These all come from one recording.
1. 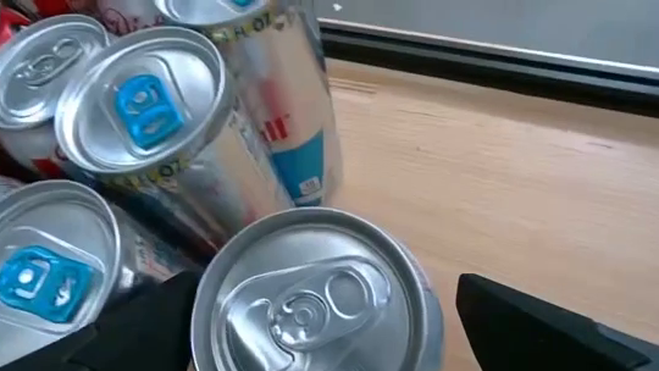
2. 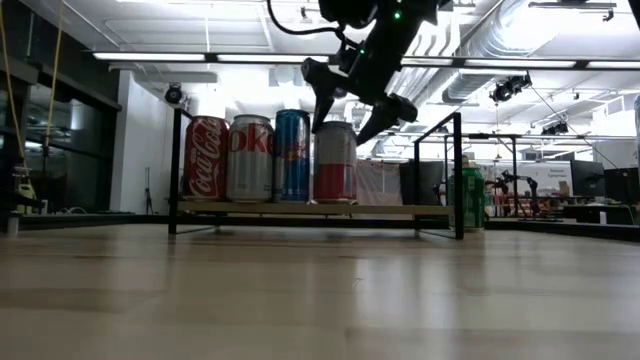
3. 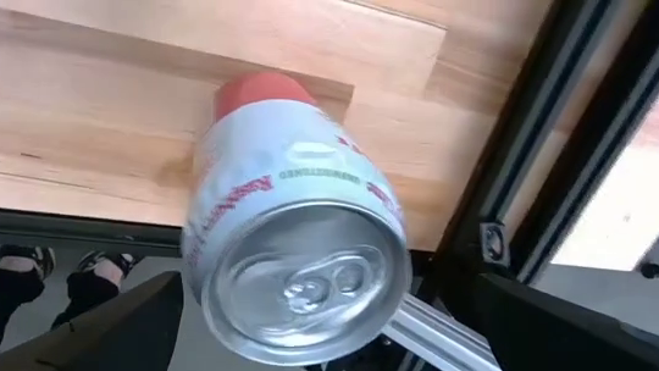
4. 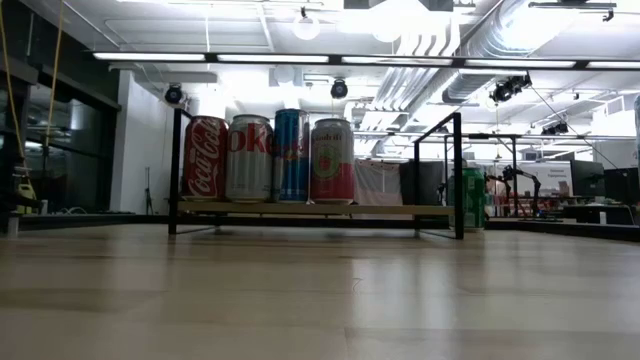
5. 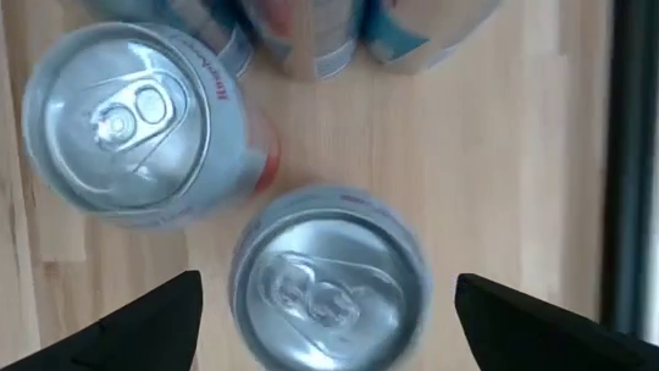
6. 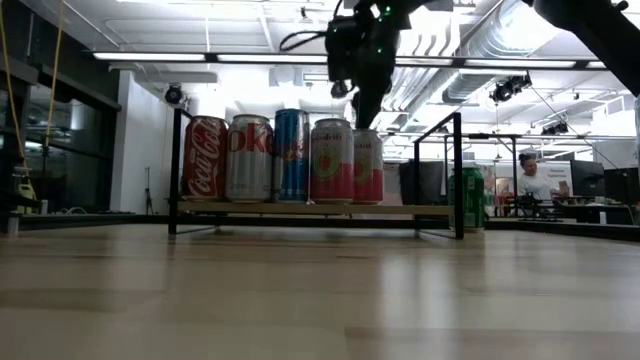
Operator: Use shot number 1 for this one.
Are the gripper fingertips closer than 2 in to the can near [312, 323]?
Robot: Yep
